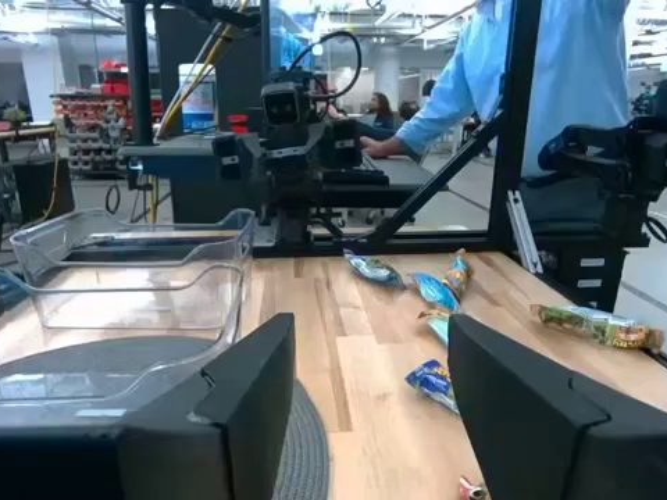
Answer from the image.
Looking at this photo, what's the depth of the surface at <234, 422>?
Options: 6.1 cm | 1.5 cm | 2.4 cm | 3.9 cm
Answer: 6.1 cm
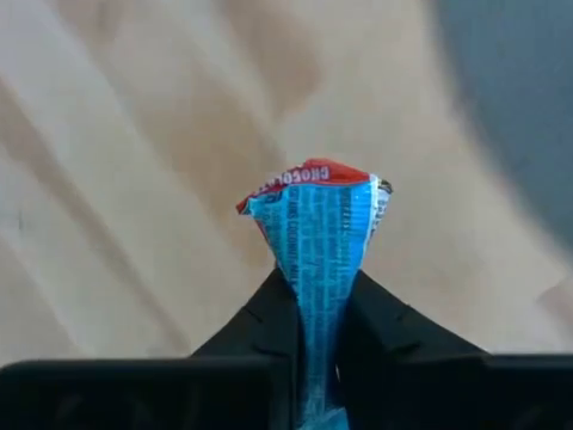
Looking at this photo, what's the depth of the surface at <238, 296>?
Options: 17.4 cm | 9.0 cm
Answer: 17.4 cm
